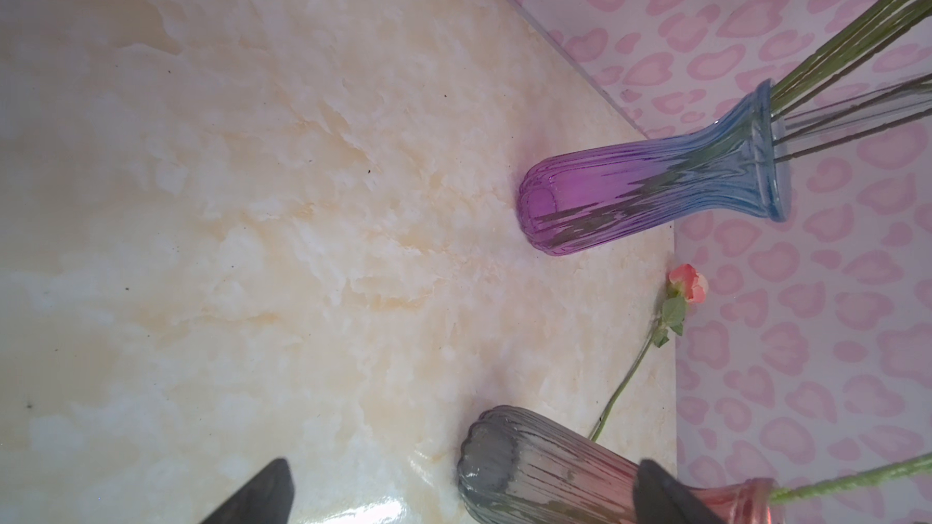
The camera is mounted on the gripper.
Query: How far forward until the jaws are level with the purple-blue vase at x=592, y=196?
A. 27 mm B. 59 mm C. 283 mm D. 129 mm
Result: C. 283 mm
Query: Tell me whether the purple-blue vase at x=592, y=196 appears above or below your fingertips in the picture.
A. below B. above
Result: B. above
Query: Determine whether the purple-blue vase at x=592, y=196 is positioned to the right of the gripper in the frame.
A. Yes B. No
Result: A. Yes
